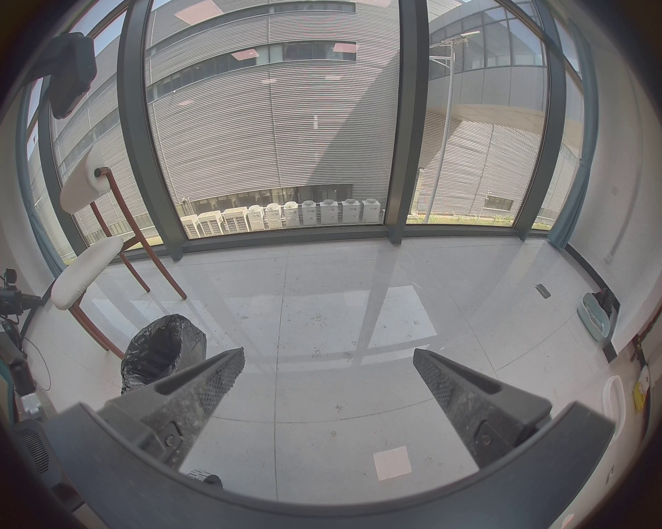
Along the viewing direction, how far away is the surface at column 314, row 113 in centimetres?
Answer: 74.1cm
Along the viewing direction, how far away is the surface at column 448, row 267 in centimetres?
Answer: 92.4cm
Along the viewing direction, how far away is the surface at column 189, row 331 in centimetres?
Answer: 40.2cm
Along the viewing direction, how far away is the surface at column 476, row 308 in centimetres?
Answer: 69.7cm
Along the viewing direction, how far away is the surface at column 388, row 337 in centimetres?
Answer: 63.3cm
